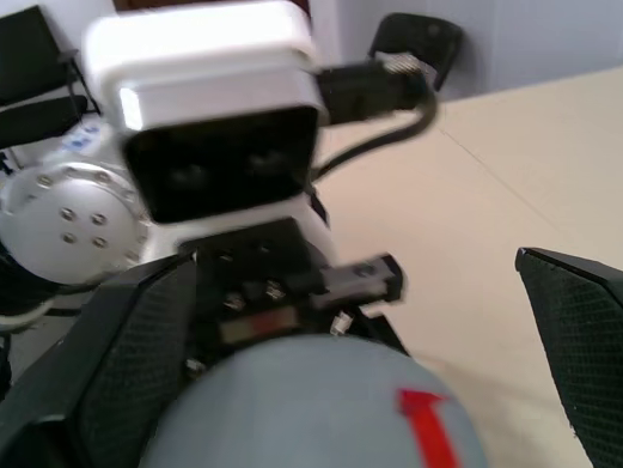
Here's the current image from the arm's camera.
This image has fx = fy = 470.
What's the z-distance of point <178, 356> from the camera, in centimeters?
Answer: I'd estimate 8.5 cm.
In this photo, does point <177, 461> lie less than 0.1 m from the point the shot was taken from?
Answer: yes
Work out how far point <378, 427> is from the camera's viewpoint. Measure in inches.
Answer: 2.9 in from the camera.
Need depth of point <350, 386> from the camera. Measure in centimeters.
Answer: It's 8.0 cm away.
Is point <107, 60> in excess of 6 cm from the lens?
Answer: yes
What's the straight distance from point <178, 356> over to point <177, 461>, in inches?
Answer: That's roughly 0.7 in.
